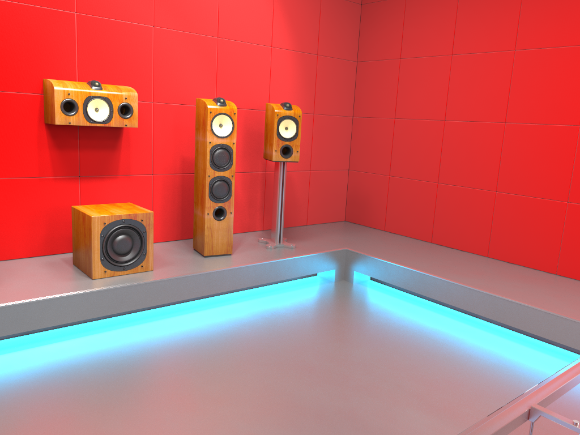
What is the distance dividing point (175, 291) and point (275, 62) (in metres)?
2.10

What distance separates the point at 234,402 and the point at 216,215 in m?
1.55

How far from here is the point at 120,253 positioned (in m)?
2.87

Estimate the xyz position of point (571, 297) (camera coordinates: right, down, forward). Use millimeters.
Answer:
(1652, 471, 2950)

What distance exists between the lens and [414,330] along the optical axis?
2976mm

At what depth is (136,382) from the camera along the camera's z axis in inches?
87.8

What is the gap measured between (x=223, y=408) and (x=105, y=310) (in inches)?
38.7

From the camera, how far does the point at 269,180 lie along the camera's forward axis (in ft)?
13.9

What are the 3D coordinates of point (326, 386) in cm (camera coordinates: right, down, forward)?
(17, 77, 228)

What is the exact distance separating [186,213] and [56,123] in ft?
3.87

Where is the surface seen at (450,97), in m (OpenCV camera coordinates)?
(1.25, -0.94, 3.93)

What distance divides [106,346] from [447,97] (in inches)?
120

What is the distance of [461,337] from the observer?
291cm

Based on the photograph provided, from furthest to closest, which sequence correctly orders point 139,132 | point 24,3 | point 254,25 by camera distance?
point 254,25, point 139,132, point 24,3

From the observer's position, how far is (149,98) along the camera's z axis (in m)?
3.44

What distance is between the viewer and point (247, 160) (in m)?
4.05

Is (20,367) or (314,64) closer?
(20,367)

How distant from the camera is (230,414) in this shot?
79.6 inches

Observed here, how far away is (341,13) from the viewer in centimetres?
441

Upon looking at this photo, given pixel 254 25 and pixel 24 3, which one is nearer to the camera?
pixel 24 3

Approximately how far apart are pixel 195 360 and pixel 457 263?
204cm

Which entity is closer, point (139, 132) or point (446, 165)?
point (139, 132)

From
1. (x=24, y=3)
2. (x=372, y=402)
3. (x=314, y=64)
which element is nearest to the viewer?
(x=372, y=402)
